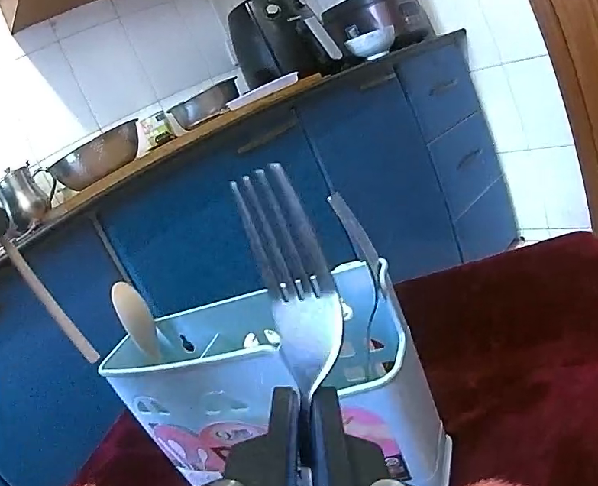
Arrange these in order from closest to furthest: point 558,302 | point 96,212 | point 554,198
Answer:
point 558,302 → point 96,212 → point 554,198

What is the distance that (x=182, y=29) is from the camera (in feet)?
4.387

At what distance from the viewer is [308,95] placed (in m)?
0.980

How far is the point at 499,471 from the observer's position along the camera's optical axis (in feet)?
0.788

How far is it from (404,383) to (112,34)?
133.4 centimetres

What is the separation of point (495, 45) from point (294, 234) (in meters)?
1.460

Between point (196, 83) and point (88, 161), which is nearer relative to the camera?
point (88, 161)

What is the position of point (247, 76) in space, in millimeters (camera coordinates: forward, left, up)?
(1289, 148, 483)

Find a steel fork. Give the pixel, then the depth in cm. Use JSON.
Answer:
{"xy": [299, 287], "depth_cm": 14.0}

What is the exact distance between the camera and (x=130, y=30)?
1235 mm

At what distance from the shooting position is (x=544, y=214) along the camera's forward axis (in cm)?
148.5

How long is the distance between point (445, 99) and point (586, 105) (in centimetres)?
44.7

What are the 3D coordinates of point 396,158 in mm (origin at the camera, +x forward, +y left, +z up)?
(1157, -246, 215)

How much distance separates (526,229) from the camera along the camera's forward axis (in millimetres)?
1570

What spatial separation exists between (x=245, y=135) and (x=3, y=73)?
2.422 feet

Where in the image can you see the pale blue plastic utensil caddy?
(260, 400)

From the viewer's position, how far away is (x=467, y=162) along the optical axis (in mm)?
1368

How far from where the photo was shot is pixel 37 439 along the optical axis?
620 millimetres

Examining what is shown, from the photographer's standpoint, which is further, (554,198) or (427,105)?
(554,198)
